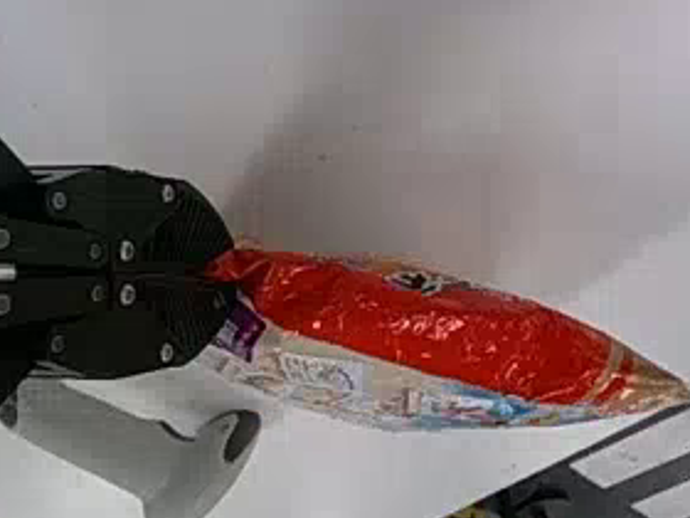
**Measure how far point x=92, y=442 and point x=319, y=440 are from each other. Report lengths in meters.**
0.170m

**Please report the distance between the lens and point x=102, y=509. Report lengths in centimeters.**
49.1cm

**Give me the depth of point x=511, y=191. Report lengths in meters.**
0.291m

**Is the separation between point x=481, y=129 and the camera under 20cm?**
nope

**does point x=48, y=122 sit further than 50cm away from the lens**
nope

